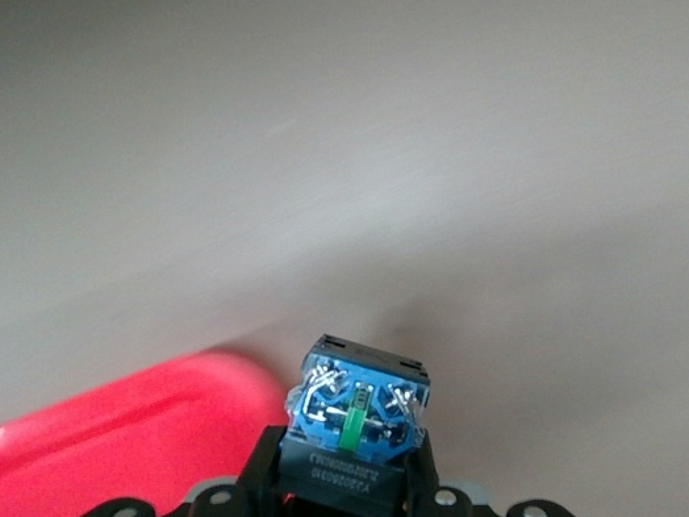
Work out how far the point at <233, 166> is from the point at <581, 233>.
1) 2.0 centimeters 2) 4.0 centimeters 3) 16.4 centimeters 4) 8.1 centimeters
3

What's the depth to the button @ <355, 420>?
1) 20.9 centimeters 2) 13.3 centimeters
2

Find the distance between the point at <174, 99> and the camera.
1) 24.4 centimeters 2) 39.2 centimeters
1

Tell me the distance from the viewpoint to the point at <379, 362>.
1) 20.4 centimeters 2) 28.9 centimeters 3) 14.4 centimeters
3

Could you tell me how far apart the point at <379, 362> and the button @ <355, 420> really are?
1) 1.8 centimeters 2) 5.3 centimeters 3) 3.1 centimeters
1

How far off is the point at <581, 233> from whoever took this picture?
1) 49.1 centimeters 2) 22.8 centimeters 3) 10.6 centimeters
2

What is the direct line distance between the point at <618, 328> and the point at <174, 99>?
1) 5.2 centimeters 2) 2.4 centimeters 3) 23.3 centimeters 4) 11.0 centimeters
3

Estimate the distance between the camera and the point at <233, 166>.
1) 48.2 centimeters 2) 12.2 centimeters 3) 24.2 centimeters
3

